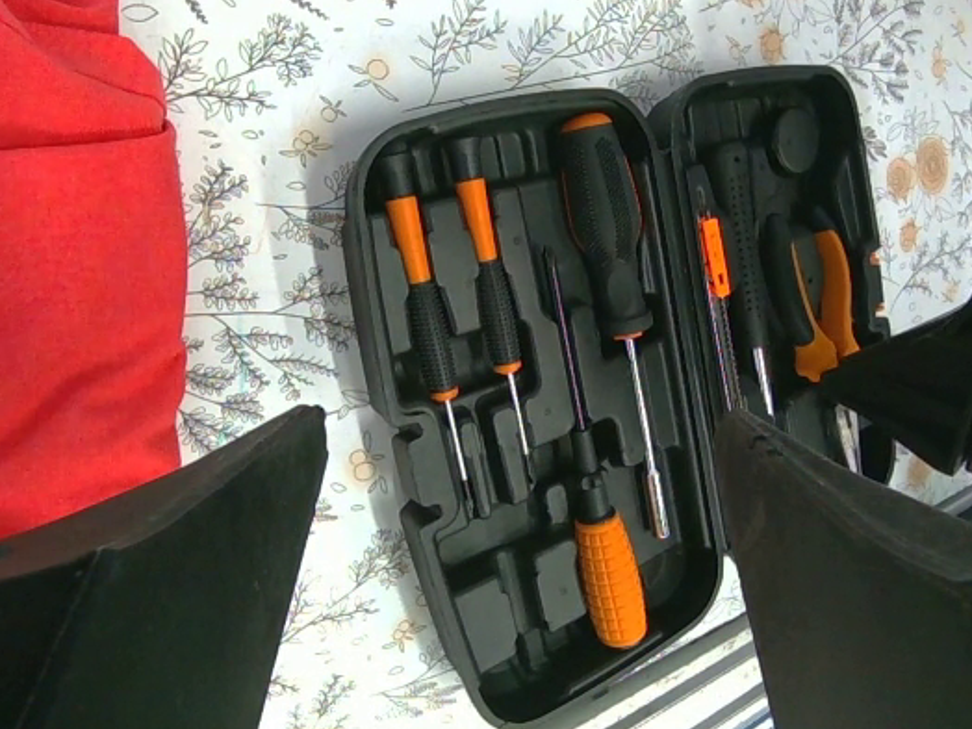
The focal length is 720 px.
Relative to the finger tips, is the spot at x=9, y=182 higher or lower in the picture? higher
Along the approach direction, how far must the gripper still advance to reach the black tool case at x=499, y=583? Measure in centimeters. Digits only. 3
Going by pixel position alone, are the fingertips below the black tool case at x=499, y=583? no
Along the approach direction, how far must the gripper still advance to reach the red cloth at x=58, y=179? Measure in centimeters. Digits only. 8
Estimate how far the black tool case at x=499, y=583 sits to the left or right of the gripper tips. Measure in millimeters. 10 to the left
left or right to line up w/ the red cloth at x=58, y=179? left
